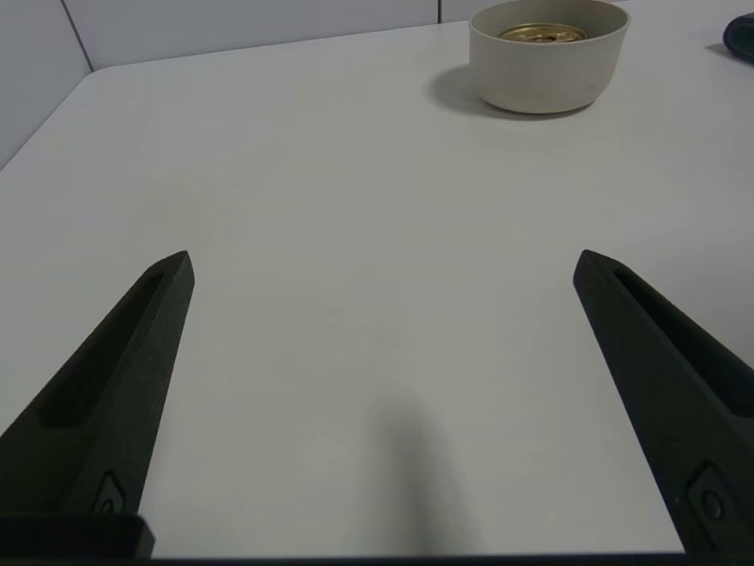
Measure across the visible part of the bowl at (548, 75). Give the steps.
Actual size ≈ 10.4 cm
Opposite edges: (469, 57), (619, 57)
Size in pixels = 619 − 469 = 150 px
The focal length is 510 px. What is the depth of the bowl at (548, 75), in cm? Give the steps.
Depth = focal length × actual size ÷ size in pixels = 510 × 10.4 ÷ 150 = 35.4 cm
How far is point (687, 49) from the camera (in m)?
0.445
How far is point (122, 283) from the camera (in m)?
0.292
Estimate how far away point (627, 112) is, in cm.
37.6
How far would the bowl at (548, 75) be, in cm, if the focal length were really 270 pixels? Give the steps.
Depth = focal length × actual size ÷ size in pixels = 270 × 10.4 ÷ 150 = 18.7 cm
